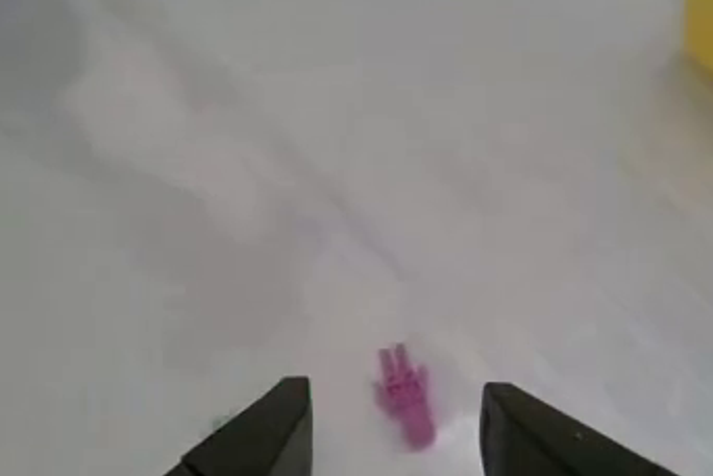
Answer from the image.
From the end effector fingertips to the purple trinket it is 14 cm.
